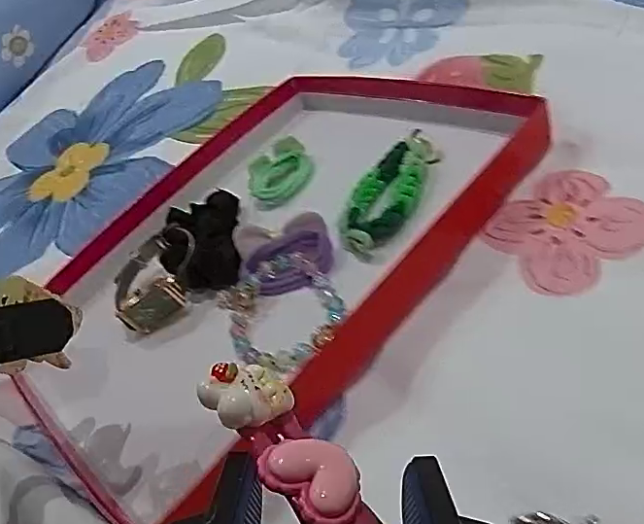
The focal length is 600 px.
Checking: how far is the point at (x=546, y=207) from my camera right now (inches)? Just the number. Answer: 11.0
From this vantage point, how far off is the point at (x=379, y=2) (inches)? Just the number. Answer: 18.3
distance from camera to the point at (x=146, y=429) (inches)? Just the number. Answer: 10.5
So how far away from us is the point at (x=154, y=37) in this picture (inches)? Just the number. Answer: 23.6
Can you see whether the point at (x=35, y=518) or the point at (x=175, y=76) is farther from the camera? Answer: point at (x=175, y=76)
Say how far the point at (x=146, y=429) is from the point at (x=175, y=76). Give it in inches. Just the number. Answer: 14.6
